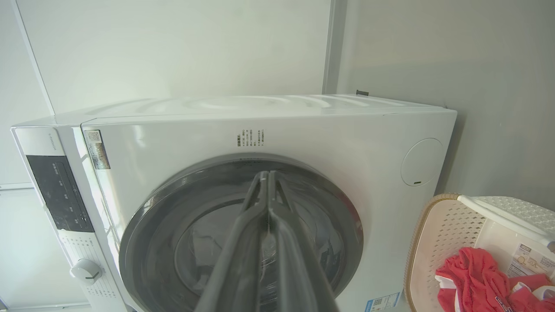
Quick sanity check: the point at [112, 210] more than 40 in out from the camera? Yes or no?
no

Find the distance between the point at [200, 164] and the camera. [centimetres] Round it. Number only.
37

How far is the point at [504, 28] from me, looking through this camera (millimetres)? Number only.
340

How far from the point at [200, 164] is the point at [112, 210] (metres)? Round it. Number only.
0.21

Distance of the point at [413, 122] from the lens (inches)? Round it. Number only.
16

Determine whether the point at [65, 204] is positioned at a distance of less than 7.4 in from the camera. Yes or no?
no

